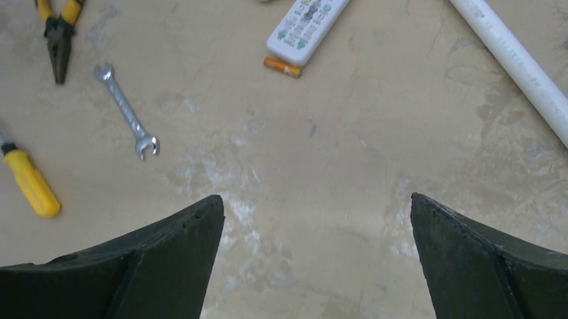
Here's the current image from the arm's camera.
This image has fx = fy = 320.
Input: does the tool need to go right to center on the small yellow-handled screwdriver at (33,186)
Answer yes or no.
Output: No
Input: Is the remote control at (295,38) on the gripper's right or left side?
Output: Left for the remote control at (295,38).
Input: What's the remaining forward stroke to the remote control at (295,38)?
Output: 23.7 cm or so.
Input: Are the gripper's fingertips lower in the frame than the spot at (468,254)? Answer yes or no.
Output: No.
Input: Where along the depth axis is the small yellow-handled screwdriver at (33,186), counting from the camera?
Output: It's about 32.2 cm away.
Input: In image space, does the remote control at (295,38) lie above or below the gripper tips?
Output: The remote control at (295,38) appears above the gripper tips in the photo.
